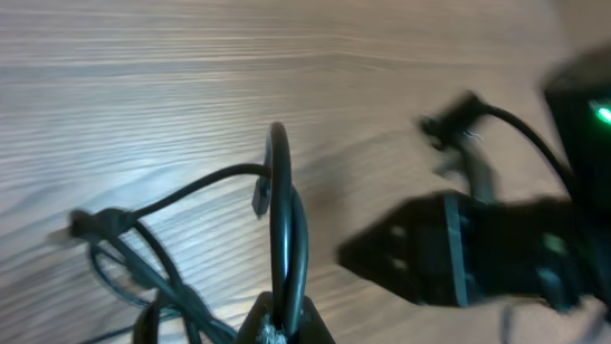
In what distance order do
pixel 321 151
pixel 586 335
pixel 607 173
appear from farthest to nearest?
pixel 586 335 > pixel 321 151 > pixel 607 173

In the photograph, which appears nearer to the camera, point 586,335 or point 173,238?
point 173,238

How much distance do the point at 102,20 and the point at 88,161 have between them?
0.401ft

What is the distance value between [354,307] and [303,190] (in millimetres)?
129

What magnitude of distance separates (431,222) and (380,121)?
24.8 centimetres

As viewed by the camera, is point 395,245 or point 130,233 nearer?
point 395,245

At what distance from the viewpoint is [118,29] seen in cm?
30.3

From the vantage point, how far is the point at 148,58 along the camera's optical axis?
0.311m

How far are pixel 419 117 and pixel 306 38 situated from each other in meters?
0.182

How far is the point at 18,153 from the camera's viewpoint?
24.5 centimetres

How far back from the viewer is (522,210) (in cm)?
20.8

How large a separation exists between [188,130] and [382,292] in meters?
0.257

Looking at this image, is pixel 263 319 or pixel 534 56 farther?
pixel 534 56

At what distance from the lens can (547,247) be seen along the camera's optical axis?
19.1 cm

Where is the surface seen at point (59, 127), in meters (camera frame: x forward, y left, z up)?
(0.263, 0.184, 0.033)

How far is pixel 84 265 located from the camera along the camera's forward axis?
25.0cm

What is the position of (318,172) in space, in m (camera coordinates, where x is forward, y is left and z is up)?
(0.378, -0.013, -0.001)

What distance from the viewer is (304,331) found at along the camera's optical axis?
7.0cm

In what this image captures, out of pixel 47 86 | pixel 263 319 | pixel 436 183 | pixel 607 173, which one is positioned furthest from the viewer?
pixel 436 183

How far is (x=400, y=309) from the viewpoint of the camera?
1.292 feet

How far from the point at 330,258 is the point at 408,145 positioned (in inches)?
7.31

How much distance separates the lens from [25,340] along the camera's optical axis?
0.223 metres

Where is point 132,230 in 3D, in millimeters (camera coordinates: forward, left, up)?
(273, 134, -45)
